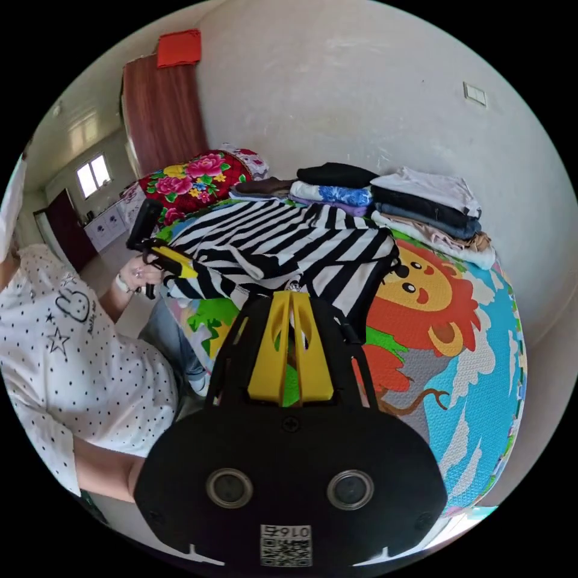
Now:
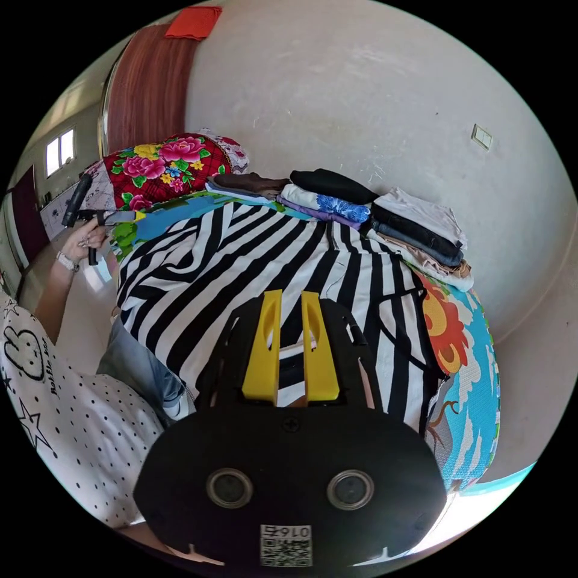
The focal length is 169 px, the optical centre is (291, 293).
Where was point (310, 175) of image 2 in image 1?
[315, 170]
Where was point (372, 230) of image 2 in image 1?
[376, 212]
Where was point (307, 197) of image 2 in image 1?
[311, 190]
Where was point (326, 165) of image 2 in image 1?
[333, 158]
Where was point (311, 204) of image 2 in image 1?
[315, 196]
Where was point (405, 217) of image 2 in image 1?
[404, 192]
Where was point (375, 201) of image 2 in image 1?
[372, 182]
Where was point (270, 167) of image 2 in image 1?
[286, 169]
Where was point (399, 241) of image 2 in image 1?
[404, 219]
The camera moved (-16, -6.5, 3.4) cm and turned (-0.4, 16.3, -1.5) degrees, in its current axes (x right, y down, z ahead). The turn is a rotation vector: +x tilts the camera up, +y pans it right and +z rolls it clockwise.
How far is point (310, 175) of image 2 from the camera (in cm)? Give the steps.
Same point in image 1: (315, 170)
Lens distortion: too large to triangulate
Estimated depth ≈ 66.4 cm
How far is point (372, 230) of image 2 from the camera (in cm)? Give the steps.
Same point in image 1: (376, 212)
Lens distortion: too large to triangulate
Estimated depth ≈ 61.3 cm
